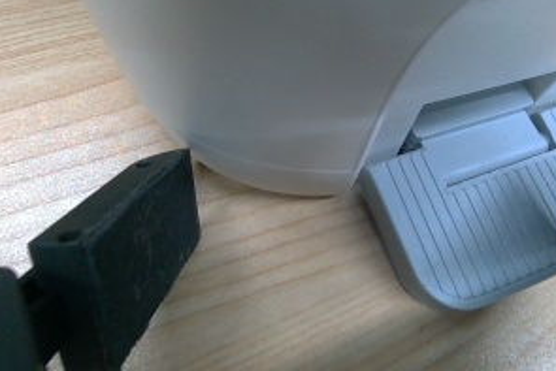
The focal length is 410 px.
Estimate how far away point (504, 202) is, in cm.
9.0
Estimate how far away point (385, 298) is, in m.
0.098
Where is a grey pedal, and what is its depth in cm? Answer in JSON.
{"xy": [468, 228], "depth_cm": 9.3}
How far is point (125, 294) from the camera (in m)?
0.063
